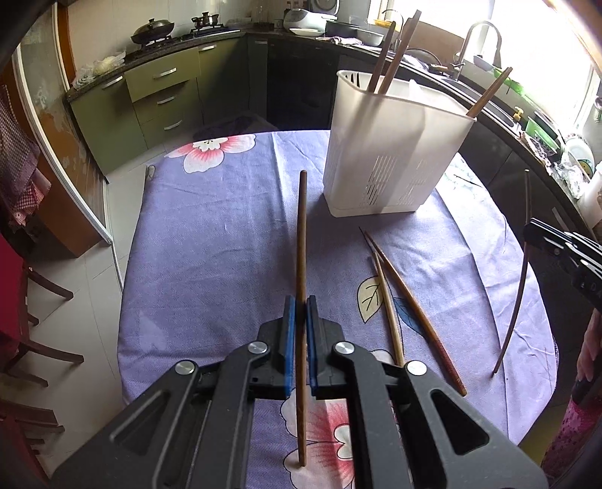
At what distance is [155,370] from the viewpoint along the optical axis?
0.547ft

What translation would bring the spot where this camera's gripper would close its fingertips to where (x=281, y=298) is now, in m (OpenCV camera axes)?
(-0.017, 0.016, 0.088)

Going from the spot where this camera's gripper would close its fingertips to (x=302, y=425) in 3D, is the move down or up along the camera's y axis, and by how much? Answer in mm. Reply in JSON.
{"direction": "down", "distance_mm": 72}

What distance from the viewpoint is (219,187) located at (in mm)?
292

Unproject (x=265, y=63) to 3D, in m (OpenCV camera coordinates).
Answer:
(-0.225, -1.212, 1.165)

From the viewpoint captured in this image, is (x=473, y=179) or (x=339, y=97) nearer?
(x=339, y=97)

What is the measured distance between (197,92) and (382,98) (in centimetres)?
168.1

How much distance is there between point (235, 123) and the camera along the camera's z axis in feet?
5.398

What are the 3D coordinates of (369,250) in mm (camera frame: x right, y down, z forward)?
(79, 4, 254)

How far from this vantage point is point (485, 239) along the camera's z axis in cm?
28.2

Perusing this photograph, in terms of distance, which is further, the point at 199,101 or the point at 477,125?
the point at 199,101

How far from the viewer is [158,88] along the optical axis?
0.978 metres

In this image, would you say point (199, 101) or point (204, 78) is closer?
point (204, 78)

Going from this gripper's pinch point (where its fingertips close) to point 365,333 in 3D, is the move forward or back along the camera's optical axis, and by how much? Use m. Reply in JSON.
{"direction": "forward", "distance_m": 0.074}

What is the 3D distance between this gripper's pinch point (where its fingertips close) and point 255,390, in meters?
0.069

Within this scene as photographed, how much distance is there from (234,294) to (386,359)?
0.527 feet

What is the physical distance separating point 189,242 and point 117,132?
1.571 m

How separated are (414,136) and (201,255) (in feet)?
0.809

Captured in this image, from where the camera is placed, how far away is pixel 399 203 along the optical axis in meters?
0.269

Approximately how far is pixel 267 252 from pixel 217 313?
0.083m

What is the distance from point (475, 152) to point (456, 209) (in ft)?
1.717

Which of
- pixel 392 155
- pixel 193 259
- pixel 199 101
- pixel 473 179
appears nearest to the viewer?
pixel 392 155

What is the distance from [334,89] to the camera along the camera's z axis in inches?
36.91

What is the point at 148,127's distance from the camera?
47.90 inches

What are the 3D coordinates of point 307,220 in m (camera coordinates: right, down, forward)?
(0.009, -0.031, 0.270)

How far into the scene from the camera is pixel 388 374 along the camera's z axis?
69 millimetres

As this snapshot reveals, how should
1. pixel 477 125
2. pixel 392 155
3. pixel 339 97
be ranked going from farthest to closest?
pixel 477 125 → pixel 392 155 → pixel 339 97
